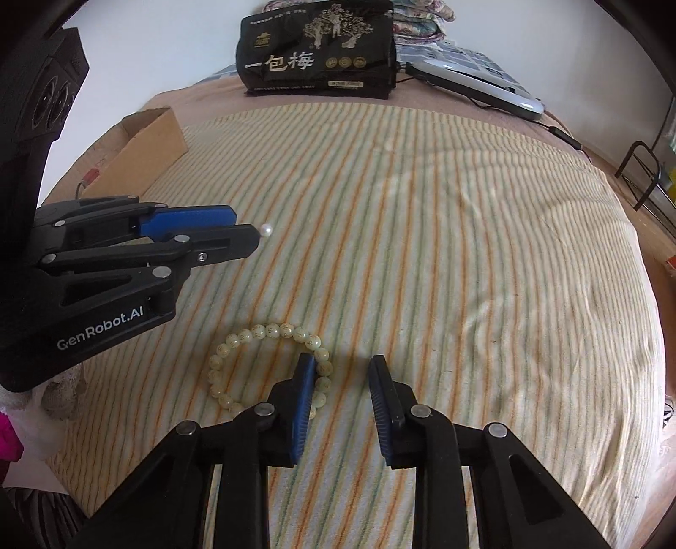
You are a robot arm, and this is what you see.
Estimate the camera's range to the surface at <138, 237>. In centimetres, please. Looks like 10 centimetres.
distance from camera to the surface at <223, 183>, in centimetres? Maybe 19 centimetres.
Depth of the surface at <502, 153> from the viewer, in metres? Its depth is about 0.20 metres.
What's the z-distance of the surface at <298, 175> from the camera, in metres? Roughly 0.19 metres.
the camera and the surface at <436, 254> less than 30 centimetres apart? yes
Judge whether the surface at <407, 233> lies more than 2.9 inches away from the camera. yes
